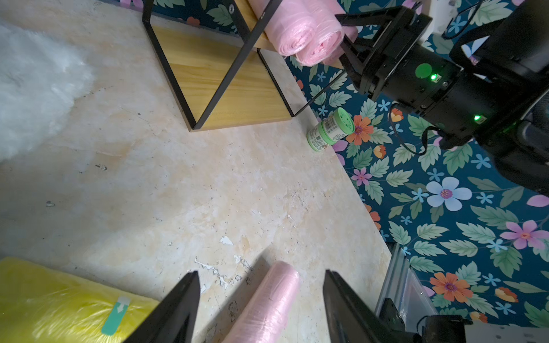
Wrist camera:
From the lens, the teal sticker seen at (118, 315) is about 15.6 cm away.
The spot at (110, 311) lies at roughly 15.4 cm from the camera.
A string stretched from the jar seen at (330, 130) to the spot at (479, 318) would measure 65.7 cm.
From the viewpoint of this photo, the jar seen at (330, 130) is 48.6 cm away.
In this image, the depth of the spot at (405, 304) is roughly 50.8 cm.
